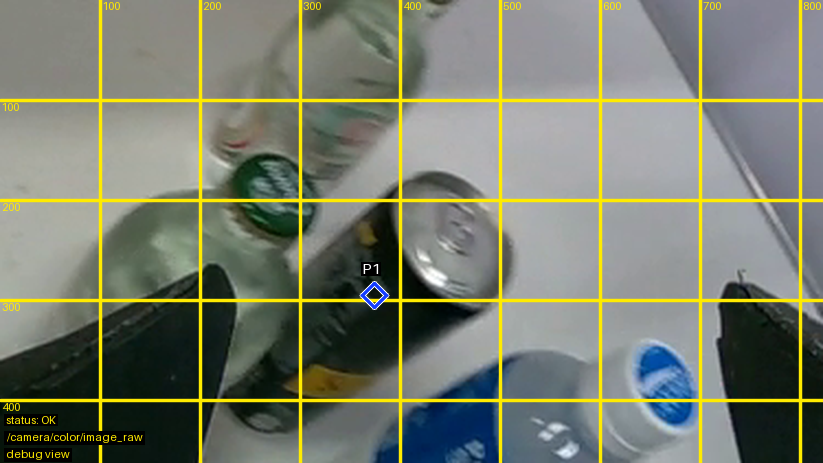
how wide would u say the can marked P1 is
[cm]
5.0 centimetres.

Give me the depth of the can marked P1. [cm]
30.0 centimetres.

